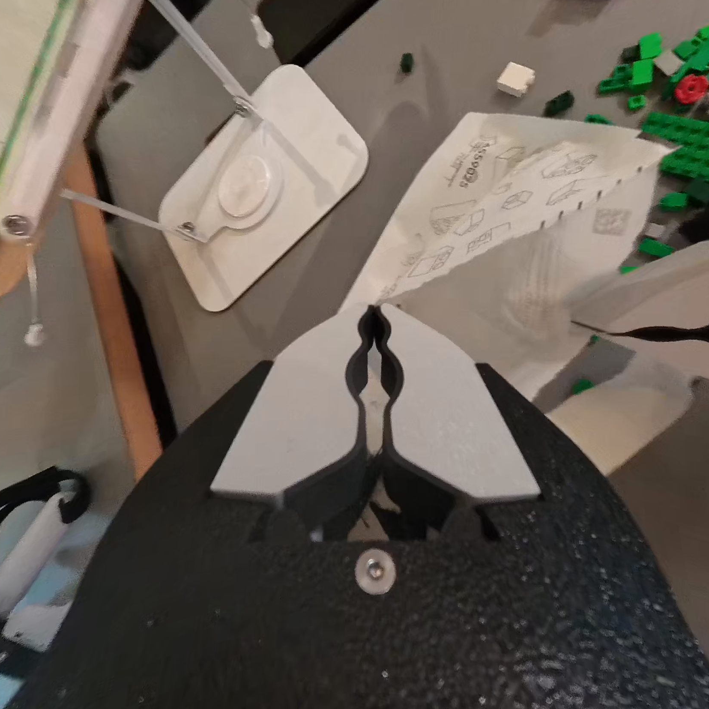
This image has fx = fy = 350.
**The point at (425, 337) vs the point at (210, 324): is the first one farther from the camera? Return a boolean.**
false

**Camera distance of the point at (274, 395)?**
8.7 cm

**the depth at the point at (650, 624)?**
4.9 cm

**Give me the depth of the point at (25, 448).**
40.3 cm

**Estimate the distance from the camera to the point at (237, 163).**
33.9 cm

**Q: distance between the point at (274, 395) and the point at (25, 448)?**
47.0 cm

